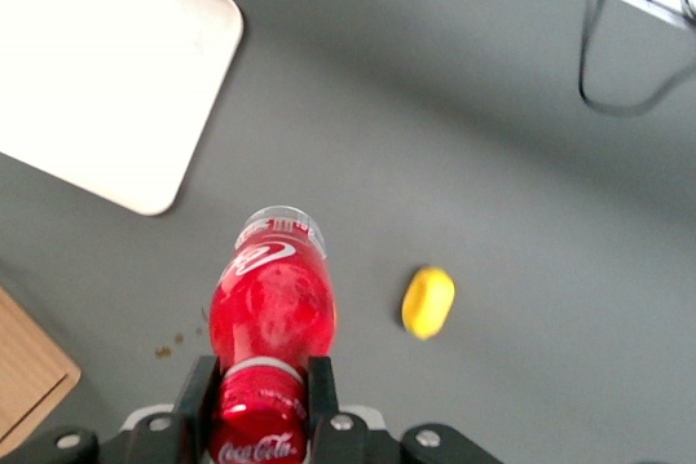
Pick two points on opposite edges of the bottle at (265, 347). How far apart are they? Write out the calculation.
Real size ≈ 4.2 cm
Endpoints: (211, 347), (330, 347)
Size in pixels = 330 - 211 = 119 px
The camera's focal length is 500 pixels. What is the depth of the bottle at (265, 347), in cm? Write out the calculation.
Distance from the camera = focal length × real size / size in pixels = 500 × 4.2 / 119 = 17.6 cm
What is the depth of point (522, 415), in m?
0.63
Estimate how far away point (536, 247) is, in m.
0.60
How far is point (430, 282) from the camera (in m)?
0.57
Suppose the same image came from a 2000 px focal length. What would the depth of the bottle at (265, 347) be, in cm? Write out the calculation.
Distance from the camera = focal length × real size / size in pixels = 2000 × 4.2 / 119 = 70.6 cm
